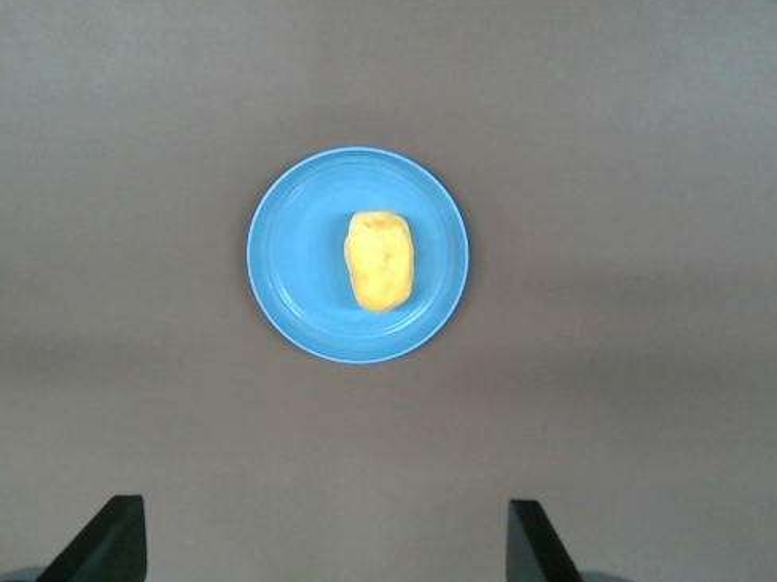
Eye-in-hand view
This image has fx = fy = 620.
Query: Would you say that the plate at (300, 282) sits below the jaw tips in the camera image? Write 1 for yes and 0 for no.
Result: 0
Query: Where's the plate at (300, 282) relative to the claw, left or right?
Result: left
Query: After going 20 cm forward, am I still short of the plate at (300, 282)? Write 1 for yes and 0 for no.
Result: 1
